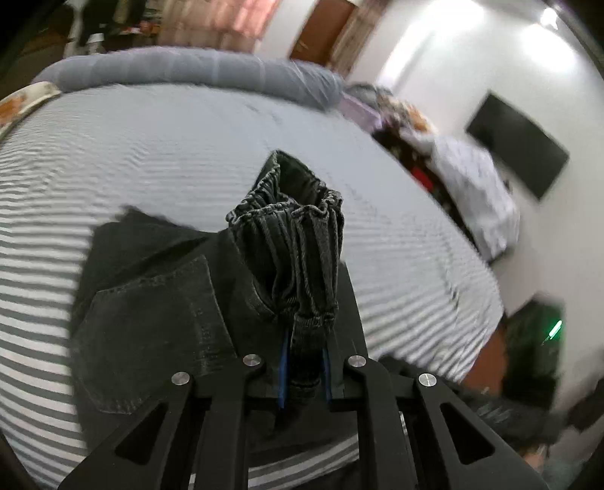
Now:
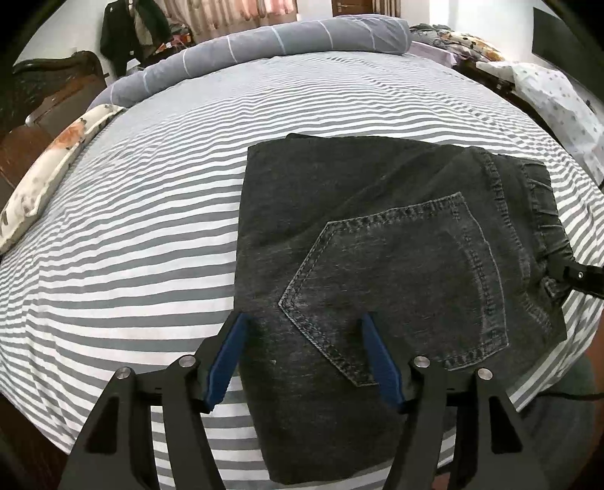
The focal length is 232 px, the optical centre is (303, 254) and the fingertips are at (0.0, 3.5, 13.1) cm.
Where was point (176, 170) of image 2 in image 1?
[62, 216]
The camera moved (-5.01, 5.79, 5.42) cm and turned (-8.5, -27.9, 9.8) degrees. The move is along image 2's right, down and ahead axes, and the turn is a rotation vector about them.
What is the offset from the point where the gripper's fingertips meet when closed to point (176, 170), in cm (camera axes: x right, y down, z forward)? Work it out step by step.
In image 1: (62, 216)
Lens distortion: too large to triangulate
Depth by eye: about 22.5 cm
Right of the camera: about -14.5 cm
Down from the camera: about -9.6 cm
Offset = (right, down, depth) - fingertips = (-14.5, -9.6, 22.5) - (0.0, 3.5, 13.1) = (-14.5, -13.1, 9.4) cm
Between the fingers? no
